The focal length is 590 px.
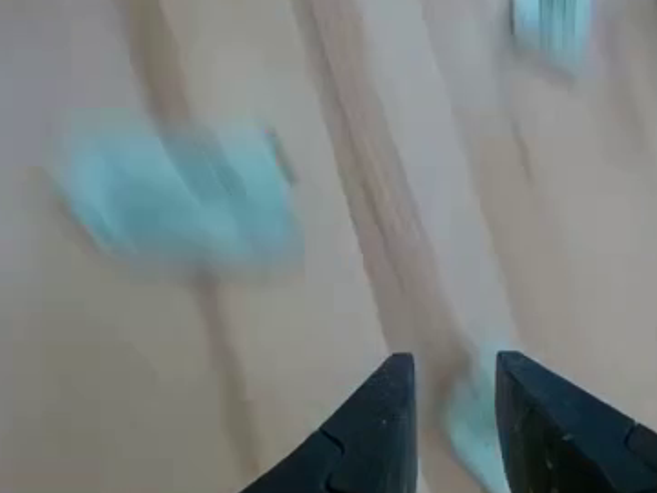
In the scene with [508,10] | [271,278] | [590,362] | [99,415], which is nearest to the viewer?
[99,415]

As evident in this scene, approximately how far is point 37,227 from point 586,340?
16.4 cm

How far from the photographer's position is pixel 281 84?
0.174 m

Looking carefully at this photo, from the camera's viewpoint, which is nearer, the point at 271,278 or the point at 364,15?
the point at 271,278

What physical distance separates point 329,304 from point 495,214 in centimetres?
6.7

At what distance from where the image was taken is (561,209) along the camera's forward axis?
0.660 feet

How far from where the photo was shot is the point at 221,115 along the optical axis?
165 mm

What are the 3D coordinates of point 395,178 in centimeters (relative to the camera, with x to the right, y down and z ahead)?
(2.1, -2.1, 18.0)

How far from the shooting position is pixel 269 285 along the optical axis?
6.18 inches

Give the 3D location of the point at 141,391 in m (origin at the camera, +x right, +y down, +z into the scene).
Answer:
(-0.042, 0.033, 0.140)

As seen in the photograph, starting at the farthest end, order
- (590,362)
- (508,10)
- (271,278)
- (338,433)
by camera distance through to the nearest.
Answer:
(508,10), (590,362), (271,278), (338,433)

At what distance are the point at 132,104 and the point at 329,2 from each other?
0.071m

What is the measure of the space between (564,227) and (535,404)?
0.443 feet

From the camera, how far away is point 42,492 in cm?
12.8

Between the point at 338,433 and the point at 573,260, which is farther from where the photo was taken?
the point at 573,260

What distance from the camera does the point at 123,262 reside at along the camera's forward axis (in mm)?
146

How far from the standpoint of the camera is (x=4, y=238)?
139 mm

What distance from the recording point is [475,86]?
201 millimetres

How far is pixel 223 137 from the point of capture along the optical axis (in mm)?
164

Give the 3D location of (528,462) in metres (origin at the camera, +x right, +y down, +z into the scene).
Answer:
(0.029, 0.032, 0.083)

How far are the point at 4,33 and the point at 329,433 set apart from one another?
0.432ft

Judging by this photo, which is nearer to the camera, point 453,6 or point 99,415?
point 99,415

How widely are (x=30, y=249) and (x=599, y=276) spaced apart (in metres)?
0.173
